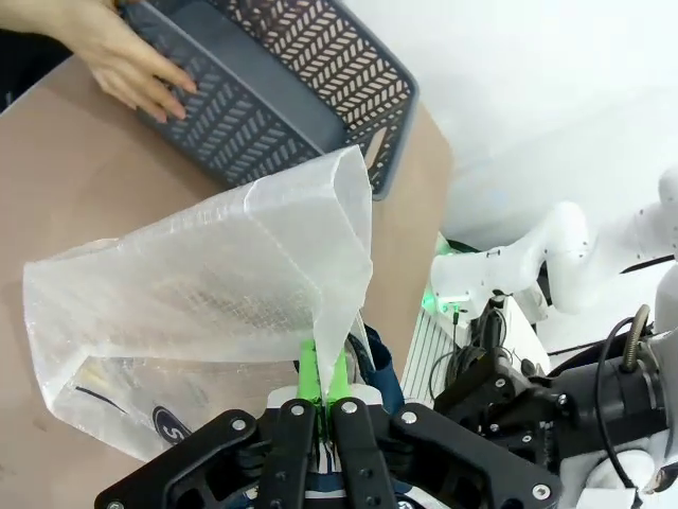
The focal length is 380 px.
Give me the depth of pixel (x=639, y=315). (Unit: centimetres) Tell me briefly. Looks like 18.2 cm.
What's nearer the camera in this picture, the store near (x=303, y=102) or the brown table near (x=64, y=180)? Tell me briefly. Going with the brown table.
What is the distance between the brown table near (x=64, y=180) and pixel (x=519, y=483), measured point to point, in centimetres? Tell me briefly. 37.0 cm or so.
